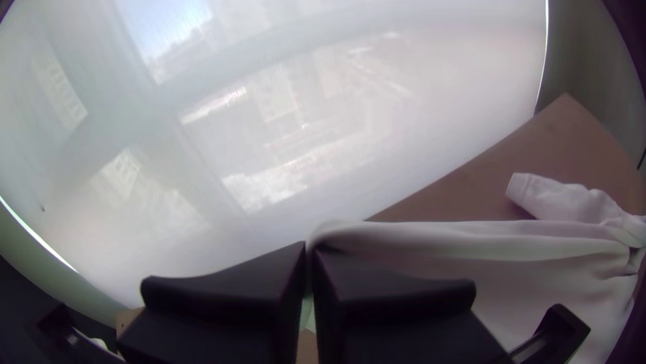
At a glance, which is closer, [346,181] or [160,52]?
[160,52]

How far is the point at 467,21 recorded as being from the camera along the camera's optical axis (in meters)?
0.34

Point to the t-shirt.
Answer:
(512, 263)

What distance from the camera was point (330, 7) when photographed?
291 millimetres

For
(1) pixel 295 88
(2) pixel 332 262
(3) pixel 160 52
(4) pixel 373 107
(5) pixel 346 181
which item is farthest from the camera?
(5) pixel 346 181

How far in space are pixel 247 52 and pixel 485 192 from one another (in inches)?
15.60

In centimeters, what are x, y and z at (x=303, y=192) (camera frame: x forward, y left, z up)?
(53.5, 0.8, -1.3)

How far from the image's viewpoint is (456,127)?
546 millimetres

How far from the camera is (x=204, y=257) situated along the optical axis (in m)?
0.56

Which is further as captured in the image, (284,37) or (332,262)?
(284,37)

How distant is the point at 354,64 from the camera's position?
1.227 feet

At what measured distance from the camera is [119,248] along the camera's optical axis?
1.461 ft

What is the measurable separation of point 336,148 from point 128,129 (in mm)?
413

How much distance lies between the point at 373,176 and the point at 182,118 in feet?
1.48

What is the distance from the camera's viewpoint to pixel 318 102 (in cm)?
40.8

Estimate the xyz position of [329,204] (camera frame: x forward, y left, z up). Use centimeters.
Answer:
(58.9, -5.8, -4.5)

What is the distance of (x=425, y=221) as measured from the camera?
0.25 m

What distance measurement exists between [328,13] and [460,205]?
1.132 feet
